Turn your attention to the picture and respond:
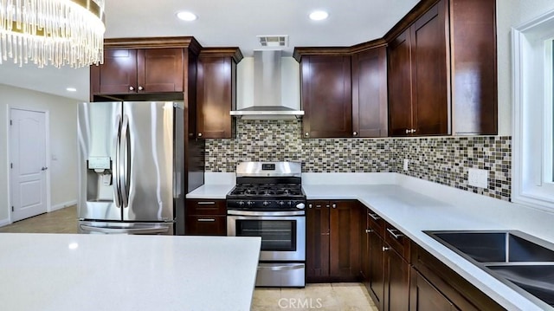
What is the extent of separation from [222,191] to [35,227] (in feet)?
13.2

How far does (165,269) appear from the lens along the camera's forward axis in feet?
3.62

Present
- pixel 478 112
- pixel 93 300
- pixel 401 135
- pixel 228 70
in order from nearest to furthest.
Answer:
pixel 93 300 < pixel 478 112 < pixel 401 135 < pixel 228 70

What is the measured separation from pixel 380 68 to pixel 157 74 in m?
2.24

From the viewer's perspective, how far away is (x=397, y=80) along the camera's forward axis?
101 inches

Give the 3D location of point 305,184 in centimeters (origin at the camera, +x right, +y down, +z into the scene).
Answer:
(34, 35, 334)

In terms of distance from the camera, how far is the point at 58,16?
113 centimetres

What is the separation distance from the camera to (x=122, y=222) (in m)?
2.61

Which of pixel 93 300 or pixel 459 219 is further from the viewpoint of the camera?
pixel 459 219

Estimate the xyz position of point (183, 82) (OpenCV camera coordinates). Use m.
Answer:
(-0.94, -0.73, 2.82)

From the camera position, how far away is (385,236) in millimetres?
2037

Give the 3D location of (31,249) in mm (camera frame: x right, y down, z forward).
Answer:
(-1158, 441, 1333)

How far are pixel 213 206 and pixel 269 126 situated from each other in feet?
3.86

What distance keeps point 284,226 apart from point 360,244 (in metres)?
0.75

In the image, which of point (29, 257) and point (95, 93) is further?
point (95, 93)

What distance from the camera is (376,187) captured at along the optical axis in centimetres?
315

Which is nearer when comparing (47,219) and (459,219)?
(459,219)

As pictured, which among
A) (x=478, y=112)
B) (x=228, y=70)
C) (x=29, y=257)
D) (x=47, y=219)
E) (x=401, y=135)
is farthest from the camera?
(x=47, y=219)

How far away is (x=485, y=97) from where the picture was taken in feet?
5.70

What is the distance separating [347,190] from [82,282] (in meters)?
2.45

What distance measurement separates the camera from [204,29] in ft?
8.39

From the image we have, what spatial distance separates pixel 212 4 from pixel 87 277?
191 cm

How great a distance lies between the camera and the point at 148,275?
3.47 ft
